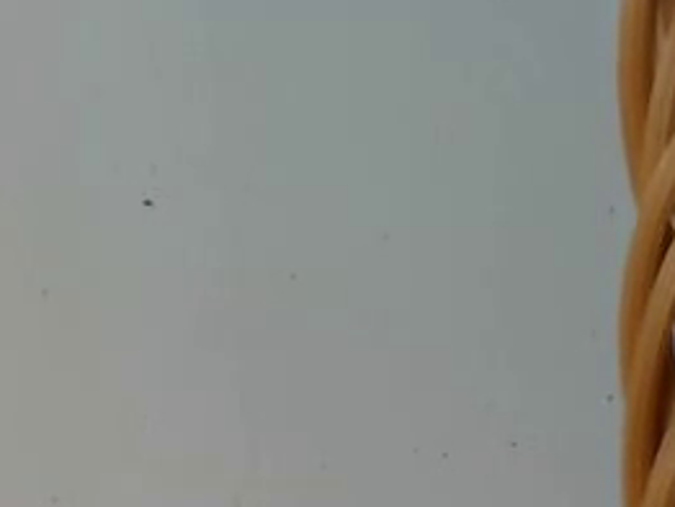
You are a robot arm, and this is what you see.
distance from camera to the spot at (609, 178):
337 millimetres
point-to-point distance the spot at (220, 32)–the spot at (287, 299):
53 millimetres
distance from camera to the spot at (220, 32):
302 millimetres
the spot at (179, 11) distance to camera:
299 millimetres
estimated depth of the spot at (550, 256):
328 millimetres
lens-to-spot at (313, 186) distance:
306 millimetres
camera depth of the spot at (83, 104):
287 millimetres
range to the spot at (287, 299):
299 millimetres
